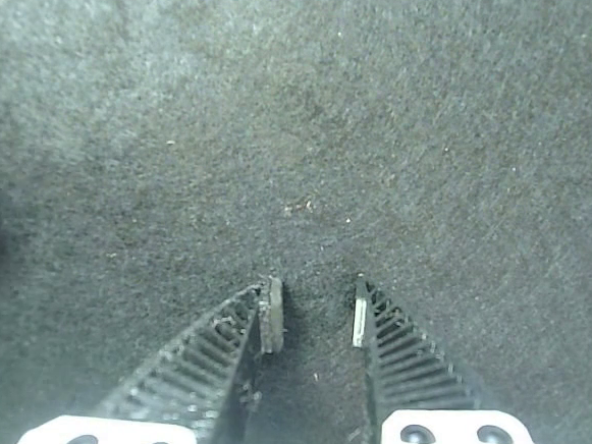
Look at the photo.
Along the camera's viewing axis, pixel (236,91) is 13.6 cm out.
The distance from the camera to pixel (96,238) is 14.2 cm.
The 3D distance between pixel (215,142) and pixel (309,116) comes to 2.9 cm.
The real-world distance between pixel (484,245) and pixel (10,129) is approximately 14.5 cm.
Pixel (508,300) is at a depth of 14.4 cm.
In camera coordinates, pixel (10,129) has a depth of 13.6 cm.
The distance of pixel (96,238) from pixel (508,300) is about 12.8 cm.
